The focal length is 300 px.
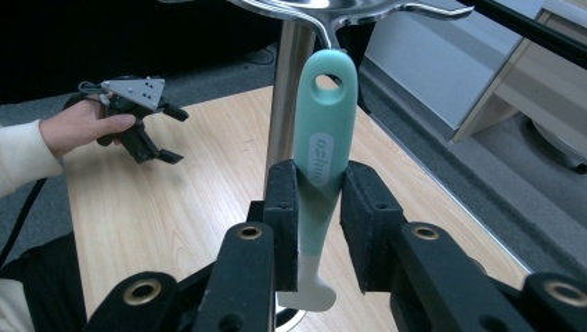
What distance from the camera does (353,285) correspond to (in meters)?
0.438

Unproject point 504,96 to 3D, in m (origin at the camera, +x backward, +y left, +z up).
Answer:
(-1.310, -0.929, 0.305)

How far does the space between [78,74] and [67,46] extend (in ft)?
0.463

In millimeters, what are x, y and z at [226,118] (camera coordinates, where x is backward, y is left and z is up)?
(-636, 140, 100)

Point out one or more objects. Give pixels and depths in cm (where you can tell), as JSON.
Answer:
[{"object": "hooks", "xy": [431, 10]}, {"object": "handle", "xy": [326, 145], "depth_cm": 9.4}]

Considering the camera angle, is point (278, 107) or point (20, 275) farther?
point (20, 275)

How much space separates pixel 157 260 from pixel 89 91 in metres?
0.259

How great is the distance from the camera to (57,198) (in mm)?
1147

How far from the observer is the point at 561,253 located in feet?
4.039

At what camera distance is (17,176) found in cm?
40.5

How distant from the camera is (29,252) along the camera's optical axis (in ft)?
1.657

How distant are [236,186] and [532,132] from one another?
6.364 ft

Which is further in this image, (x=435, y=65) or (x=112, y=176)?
(x=435, y=65)

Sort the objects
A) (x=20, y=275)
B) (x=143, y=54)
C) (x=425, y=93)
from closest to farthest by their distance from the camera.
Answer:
(x=20, y=275)
(x=143, y=54)
(x=425, y=93)

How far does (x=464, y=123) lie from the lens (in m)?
1.495

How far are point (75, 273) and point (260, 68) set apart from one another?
5.070 ft

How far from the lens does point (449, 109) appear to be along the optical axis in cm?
153.8

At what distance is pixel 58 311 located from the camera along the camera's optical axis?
1.470ft
